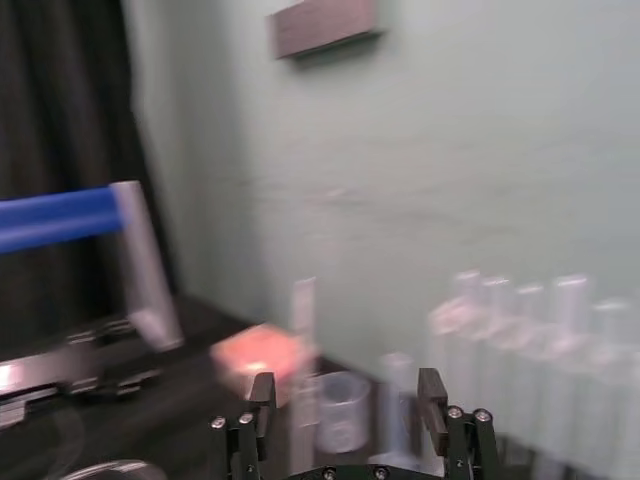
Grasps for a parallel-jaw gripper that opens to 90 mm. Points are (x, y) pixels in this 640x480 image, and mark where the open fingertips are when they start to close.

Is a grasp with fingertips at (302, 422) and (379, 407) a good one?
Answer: Yes

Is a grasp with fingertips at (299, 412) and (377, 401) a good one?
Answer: Yes

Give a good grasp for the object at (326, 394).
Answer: [[306, 418], [371, 401]]

